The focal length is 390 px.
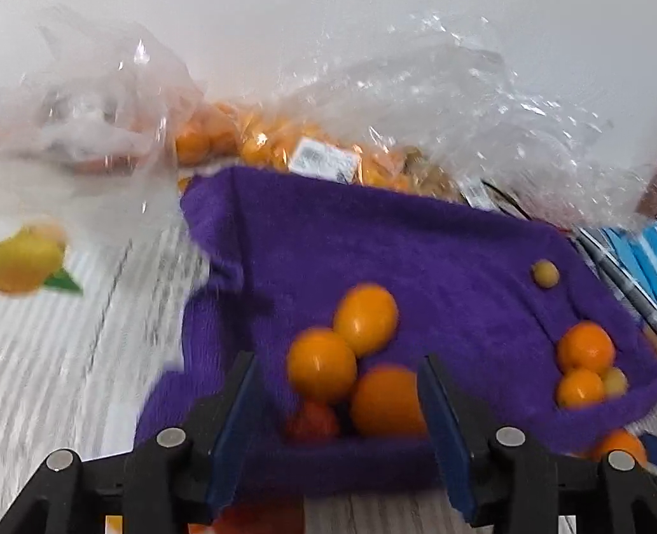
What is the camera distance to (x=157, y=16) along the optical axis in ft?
1.049

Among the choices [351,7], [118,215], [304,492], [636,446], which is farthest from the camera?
[351,7]

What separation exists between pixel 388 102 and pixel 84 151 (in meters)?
0.298

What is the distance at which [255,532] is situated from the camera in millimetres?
127

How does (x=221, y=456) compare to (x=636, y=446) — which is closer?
(x=221, y=456)

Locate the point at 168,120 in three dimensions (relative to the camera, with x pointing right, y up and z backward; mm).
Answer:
(-89, 80, -192)

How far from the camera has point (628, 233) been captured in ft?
1.394

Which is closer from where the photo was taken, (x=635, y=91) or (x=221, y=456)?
(x=221, y=456)

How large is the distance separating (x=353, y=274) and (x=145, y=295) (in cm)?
13.4

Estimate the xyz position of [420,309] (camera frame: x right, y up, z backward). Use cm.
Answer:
(6.1, -2.8, -25.4)

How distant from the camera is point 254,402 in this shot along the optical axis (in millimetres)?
103

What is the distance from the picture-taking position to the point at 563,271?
1.078 ft

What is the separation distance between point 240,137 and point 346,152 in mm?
101

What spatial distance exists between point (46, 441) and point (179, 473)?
0.111 meters

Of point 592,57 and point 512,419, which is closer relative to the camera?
point 512,419

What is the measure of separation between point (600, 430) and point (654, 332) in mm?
169

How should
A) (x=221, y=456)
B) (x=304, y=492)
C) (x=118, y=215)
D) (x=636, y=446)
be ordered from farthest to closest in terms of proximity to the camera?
(x=118, y=215) > (x=636, y=446) > (x=304, y=492) > (x=221, y=456)

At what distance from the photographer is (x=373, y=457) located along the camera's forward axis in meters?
0.133

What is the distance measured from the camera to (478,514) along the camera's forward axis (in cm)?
6.3

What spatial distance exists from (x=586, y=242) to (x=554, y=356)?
0.155m

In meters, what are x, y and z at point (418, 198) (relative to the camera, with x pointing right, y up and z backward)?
(0.074, 0.057, -0.314)

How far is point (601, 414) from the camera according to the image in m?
0.175

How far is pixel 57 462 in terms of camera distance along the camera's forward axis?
0.209 ft
